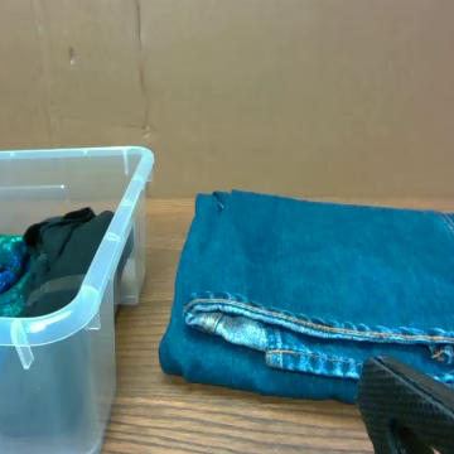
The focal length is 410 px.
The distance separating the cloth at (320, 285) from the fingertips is 10.9 inches.
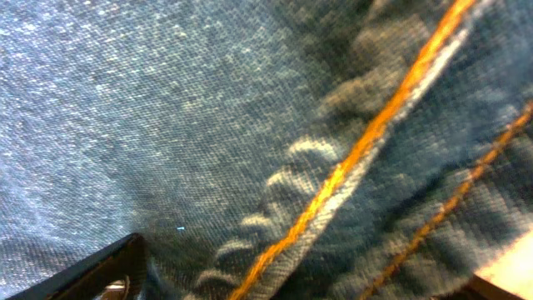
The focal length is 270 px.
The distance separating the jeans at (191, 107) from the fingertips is 2.1 inches.
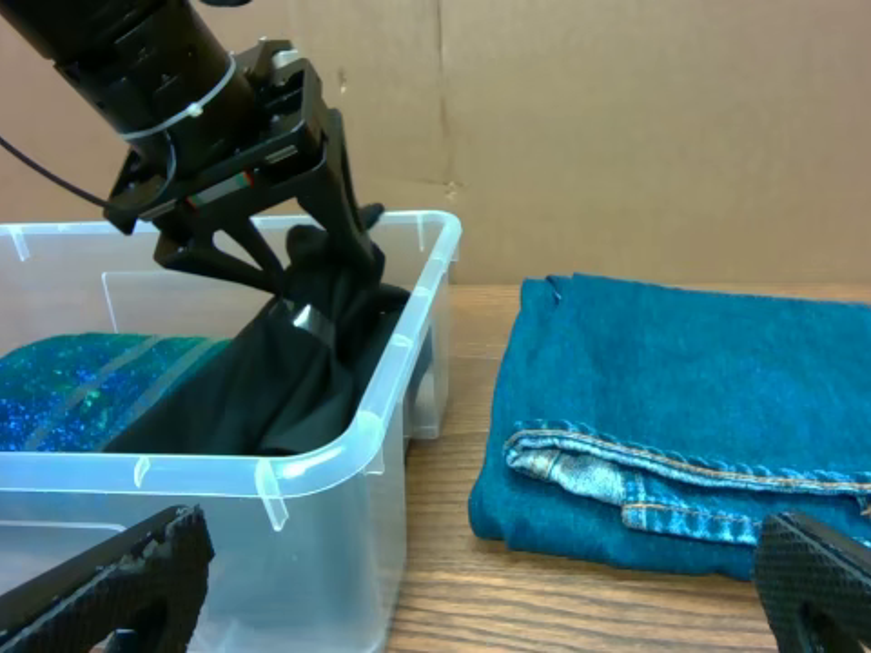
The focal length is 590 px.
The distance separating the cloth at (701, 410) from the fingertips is 10.9 inches.
